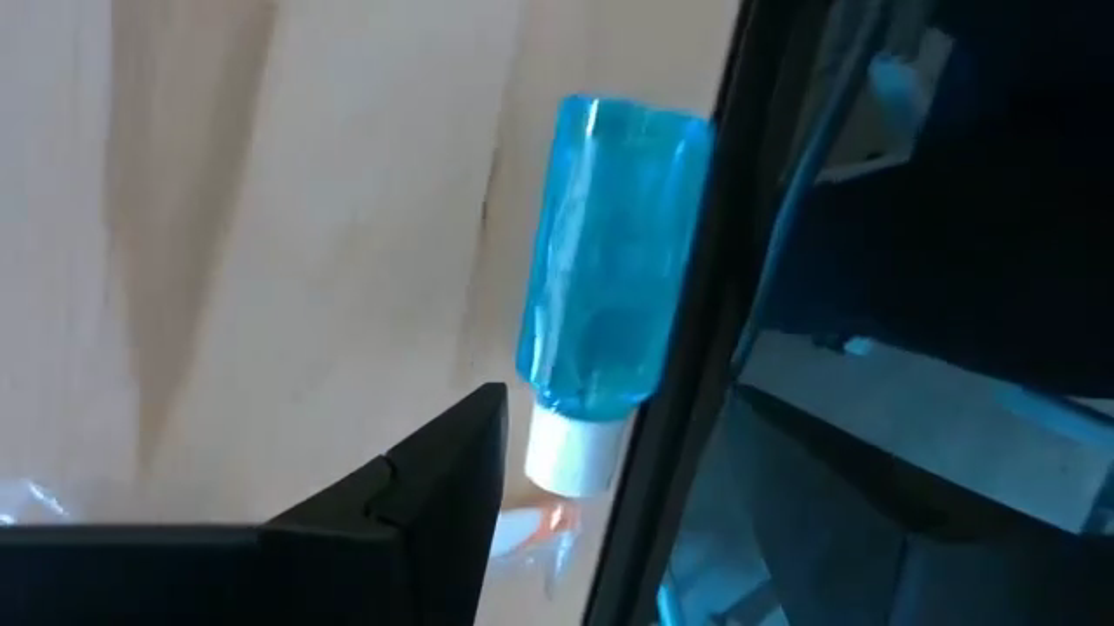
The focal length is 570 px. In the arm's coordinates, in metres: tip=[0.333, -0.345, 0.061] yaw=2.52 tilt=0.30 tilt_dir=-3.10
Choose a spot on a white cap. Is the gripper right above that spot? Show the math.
White cap: pixel (575, 449)
Going straight down, the gripper lands at: (584, 387)
Error right in the image ≈ -0.001 m
Error up in the image ≈ -0.016 m
Image right, in the arm's axes = (cos(yaw), sin(yaw)) = (cos(2.52), sin(2.52)) = (-0.813, 0.582)
Image up, in the arm's axes = (-sin(yaw), cos(yaw)) = (-0.582, -0.813)
Move = error right · image right + error up · image up = -0.001 · (-0.813, 0.582) + (-0.016) · (-0.582, -0.813) = (0.010, 0.012) m
New position = tip + move = (0.333, -0.345) + (0.010, 0.012) = (0.343, -0.333) m
Length of the move = √(0.010² + 0.012²) = 0.016 m
Lined up (within 0.02 m)? 0.016 < 0.02, so yes
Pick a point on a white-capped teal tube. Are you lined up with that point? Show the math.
White-capped teal tube: pixel (632, 148)
Going straight down, the gripper lands at: (584, 387)
Error right in the image ≈ 0.010 m
Error up in the image ≈ 0.054 m
Image right, in the arm's axes = (cos(yaw), sin(yaw)) = (cos(2.52), sin(2.52)) = (-0.813, 0.582)
Image up, in the arm's axes = (-sin(yaw), cos(yaw)) = (-0.582, -0.813)
Move = error right · image right + error up · image up = 0.010 · (-0.813, 0.582) + 0.054 · (-0.582, -0.813) = (-0.040, -0.038) m
New position = tip + move = (0.333, -0.345) + (-0.040, -0.038) = (0.293, -0.383) m
Length of the move = √((-0.040)² + (-0.038)²) = 0.055 m
Lined up (within 0.02 m)? 0.055 ≥ 0.02, so no
